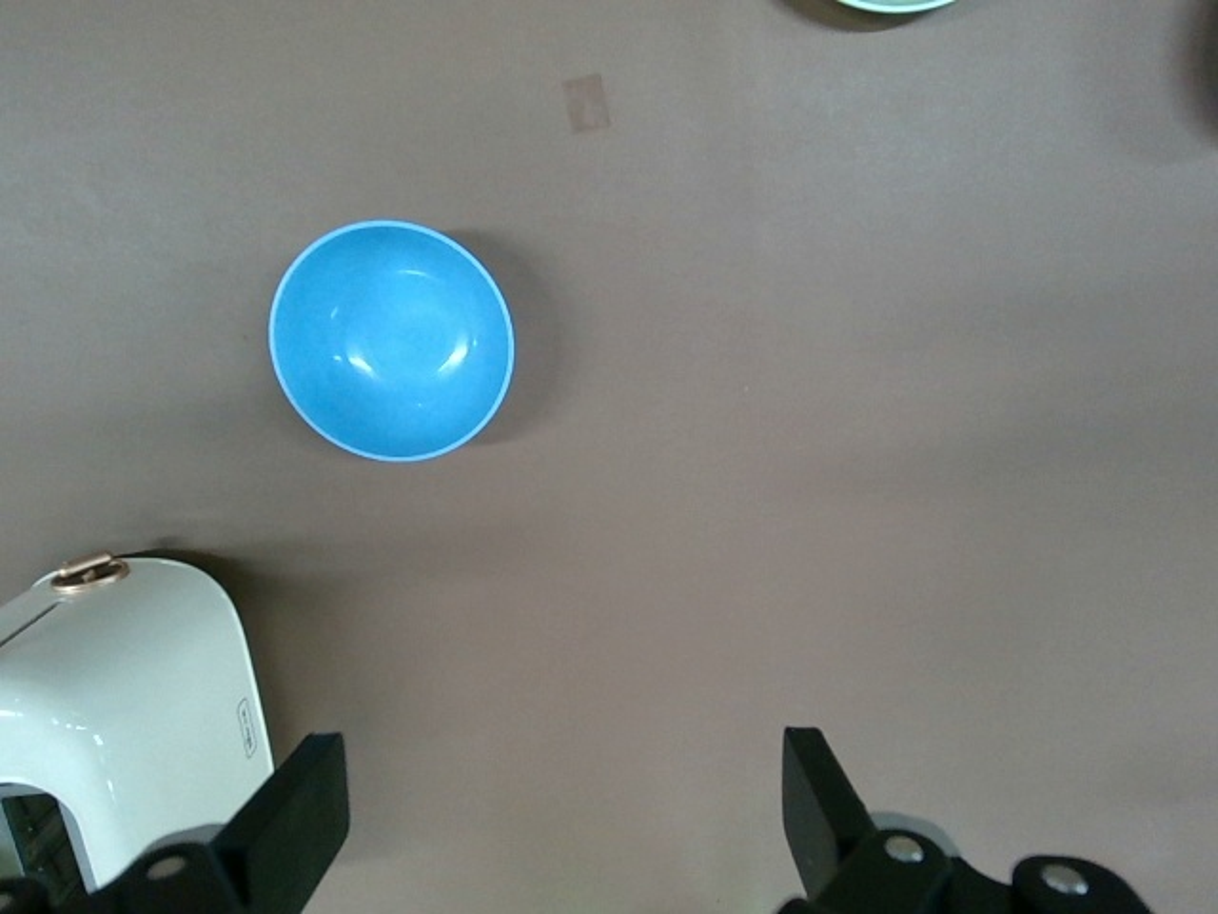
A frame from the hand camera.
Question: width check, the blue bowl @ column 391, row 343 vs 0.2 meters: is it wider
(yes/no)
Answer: no

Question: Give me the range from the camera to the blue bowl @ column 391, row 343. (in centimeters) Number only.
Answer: 45.5

